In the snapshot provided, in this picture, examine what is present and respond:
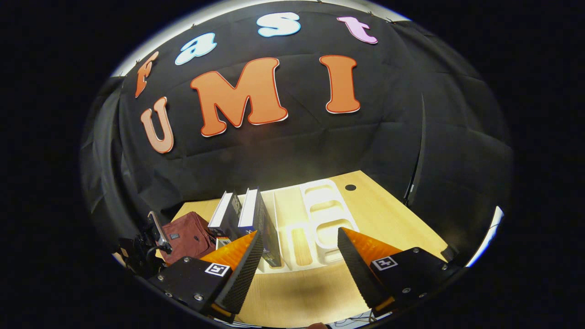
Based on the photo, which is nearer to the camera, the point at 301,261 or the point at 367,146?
the point at 301,261

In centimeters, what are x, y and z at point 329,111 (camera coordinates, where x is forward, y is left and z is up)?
(51.6, -14.0, 25.3)

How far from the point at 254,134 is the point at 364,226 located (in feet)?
1.824

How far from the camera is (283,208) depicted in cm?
45.3

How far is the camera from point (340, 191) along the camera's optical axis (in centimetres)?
64.6

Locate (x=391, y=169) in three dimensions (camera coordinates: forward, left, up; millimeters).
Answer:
(718, -575, -4)

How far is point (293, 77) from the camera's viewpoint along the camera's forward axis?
418 mm

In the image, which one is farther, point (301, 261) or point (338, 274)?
point (301, 261)

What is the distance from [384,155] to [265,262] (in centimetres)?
77.1

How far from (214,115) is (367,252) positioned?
58.7cm

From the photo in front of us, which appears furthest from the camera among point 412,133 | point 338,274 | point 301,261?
point 412,133

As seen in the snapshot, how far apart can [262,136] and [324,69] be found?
1.253ft

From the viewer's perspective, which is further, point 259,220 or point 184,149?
point 184,149

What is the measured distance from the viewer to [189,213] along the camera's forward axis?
0.442 m

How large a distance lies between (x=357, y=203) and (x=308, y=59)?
2.179 ft

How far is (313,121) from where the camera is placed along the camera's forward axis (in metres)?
0.535

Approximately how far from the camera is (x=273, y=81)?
0.415m

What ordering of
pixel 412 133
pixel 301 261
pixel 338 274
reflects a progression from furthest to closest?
1. pixel 412 133
2. pixel 301 261
3. pixel 338 274

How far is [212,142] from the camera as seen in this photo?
0.518 m

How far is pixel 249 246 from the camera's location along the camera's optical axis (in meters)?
0.106

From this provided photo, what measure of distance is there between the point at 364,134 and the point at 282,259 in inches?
25.87

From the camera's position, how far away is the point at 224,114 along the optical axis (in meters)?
0.456

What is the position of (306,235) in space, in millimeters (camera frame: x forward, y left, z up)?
(439, -43, -252)
